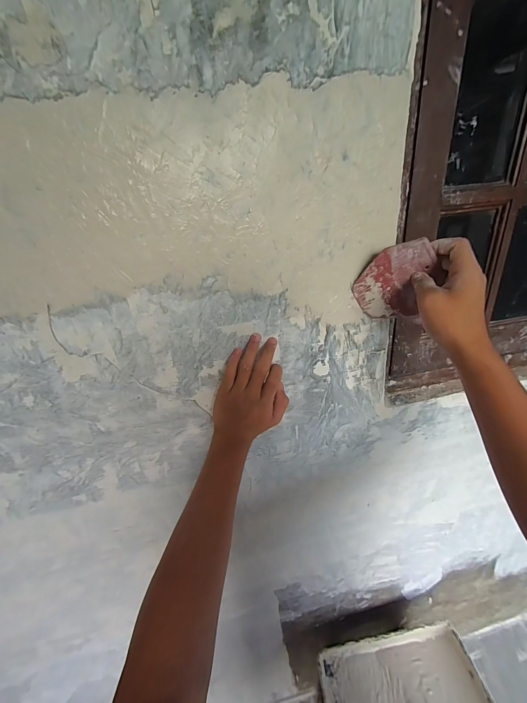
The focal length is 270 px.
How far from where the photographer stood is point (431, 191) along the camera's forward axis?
0.37 meters

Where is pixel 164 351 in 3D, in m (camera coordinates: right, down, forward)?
(-0.129, 0.000, 0.351)

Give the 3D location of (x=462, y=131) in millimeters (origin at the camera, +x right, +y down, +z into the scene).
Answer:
(267, -296, 361)

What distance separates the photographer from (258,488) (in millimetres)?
480

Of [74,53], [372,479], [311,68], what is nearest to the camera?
[74,53]

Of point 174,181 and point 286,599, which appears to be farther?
point 286,599

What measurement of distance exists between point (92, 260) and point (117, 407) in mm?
192

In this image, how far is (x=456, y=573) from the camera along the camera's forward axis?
77.3 centimetres

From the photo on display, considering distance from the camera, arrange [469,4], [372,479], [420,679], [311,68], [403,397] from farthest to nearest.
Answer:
[420,679], [372,479], [403,397], [469,4], [311,68]

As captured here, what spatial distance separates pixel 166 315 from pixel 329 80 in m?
0.30

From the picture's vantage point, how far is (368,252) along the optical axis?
35.3 cm

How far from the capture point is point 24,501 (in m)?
0.40

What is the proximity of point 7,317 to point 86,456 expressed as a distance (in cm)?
21.3

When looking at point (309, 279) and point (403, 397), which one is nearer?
point (309, 279)

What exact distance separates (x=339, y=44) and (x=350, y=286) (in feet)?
0.79

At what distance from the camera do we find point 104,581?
0.49 metres

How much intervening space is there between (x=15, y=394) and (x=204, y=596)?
31.8cm

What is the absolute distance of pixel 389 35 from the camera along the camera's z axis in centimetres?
27.0

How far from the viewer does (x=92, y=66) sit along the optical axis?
0.24 meters

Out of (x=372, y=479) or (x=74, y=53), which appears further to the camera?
(x=372, y=479)

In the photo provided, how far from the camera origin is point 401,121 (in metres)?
0.30

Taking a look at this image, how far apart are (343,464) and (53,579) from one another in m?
0.54

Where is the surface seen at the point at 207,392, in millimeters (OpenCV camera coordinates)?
(-80, 59, 386)
